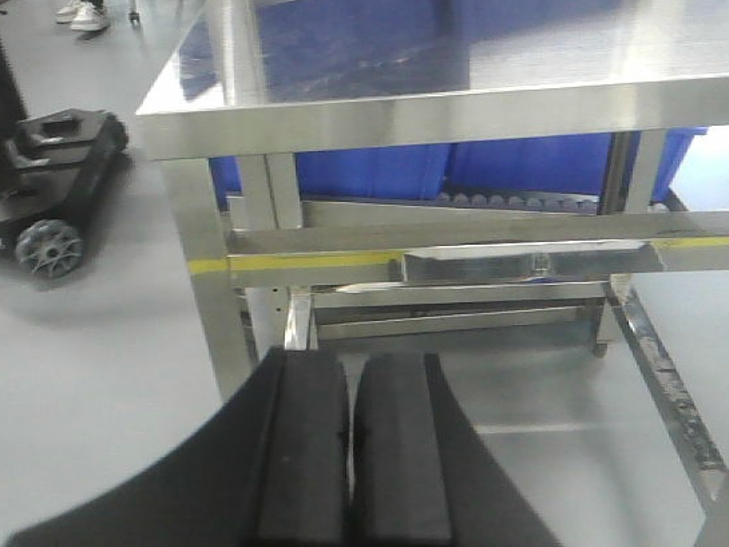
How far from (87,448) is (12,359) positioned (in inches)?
14.06

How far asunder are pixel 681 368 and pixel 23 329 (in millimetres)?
1426

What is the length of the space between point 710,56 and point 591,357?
3.273 feet

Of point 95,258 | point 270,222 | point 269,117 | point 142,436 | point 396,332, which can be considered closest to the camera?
point 269,117

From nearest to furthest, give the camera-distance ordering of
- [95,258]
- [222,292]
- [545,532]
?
[545,532], [222,292], [95,258]

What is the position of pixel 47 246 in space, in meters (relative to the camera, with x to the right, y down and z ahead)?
(-0.782, -0.066, 1.604)

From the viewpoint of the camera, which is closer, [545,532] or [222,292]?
[545,532]

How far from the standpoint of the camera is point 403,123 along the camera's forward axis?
480 mm

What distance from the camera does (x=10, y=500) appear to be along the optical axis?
1152 millimetres

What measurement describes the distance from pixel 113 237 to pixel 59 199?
0.550 ft

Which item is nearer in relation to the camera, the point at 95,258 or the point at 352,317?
the point at 352,317

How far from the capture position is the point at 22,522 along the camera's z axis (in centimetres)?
112.4

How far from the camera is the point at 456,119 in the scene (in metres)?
0.478

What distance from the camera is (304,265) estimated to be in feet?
1.917

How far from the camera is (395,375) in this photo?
10.6 centimetres

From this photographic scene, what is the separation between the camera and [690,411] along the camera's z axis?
1.038m

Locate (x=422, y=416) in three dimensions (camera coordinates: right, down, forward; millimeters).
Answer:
(8, 20, 96)

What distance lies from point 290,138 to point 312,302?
750 mm

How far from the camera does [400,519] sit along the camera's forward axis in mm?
75

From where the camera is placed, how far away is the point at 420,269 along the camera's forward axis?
0.588m

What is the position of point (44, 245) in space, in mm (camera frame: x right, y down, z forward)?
(-787, -69, 1600)

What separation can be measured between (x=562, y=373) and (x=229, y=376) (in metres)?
0.939

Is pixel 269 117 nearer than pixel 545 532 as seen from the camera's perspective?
No
